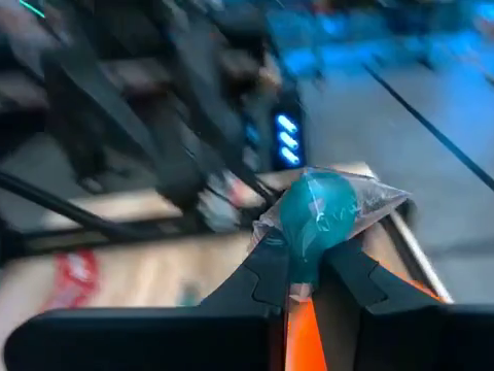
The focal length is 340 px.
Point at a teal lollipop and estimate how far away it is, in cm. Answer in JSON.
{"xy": [319, 210], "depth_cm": 8.9}
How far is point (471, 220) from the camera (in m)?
1.836
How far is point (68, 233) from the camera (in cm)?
70.1
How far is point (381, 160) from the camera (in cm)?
248.1
